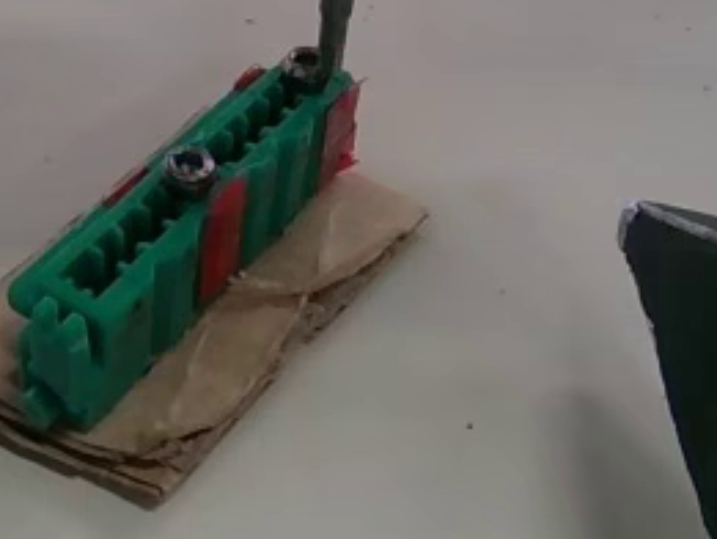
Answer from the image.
**Question:** Which object has the greater depth, the spot at (x=564, y=325) or the spot at (x=218, y=499)?
**Answer:** The spot at (x=564, y=325).

**Question:** Does the small green block at pixel (x=177, y=243) fall at a range of less than 5.5 inches from the camera? Write 1 for yes and 0 for no.
**Answer:** 1

**Question:** How far back from the lens is the spot at (x=37, y=248)?
**Answer:** ~4.6 inches.

**Question:** Give an estimate of the distance between the spot at (x=696, y=138) and the small green block at pixel (x=177, y=243).
**Answer:** ~3.0 inches.

**Question:** What's the camera depth reading for the spot at (x=303, y=130)?
**Answer:** ~4.5 inches.

**Question:** Give me the range from the camera to the spot at (x=59, y=301).
**Answer:** ~3.8 inches.

